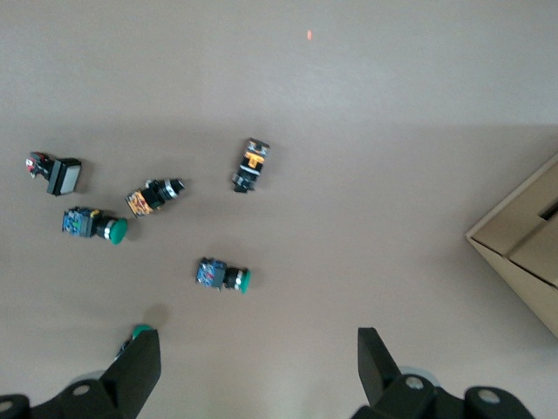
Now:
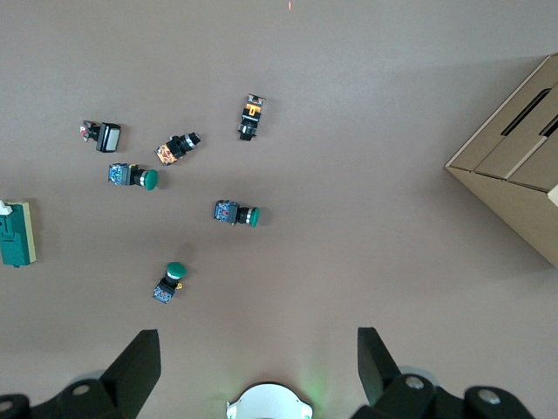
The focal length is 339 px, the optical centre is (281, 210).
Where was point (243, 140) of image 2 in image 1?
[238, 192]
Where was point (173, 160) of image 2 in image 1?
[149, 211]
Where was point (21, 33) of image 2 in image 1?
out of view
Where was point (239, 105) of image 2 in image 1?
[236, 148]
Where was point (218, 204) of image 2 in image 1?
[201, 265]
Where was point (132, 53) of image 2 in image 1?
[102, 73]
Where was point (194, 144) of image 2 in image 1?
[176, 193]
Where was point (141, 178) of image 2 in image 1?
[106, 230]
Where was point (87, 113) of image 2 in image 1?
[37, 141]
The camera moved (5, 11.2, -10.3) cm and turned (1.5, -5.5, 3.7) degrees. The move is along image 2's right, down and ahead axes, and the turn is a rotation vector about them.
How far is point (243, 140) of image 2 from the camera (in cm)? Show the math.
In image 1: (238, 192)
Lens distortion: small
Corrected for the turn = (238, 192) rotated by (-1.5, 5.5, -3.7) degrees = (270, 203)
Shift in y = 203 - 140 = 63 px
Pixels from centre = 203 - 210 = -7 px
Depth = (focal length × move down - pixels from centre × move ahead) / shift = (339 × 11.2 - (-7) × (-10.3)) / 63 = (3796.8 - 72.1) / 63 = 3724.7 / 63 = 59.1 cm
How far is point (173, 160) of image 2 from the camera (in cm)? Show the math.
In image 1: (149, 211)
Lens distortion: small
Corrected for the turn = (149, 211) rotated by (-1.5, 5.5, -3.7) degrees = (186, 227)
Shift in y = 227 - 160 = 67 px
Pixels from centre = 227 - 210 = 17 px
Depth = (focal length × move down - pixels from centre × move ahead) / shift = (339 × 11.2 - 17 × (-10.3)) / 67 = (3796.8 - (-175.1)) / 67 = 3971.9 / 67 = 59.3 cm
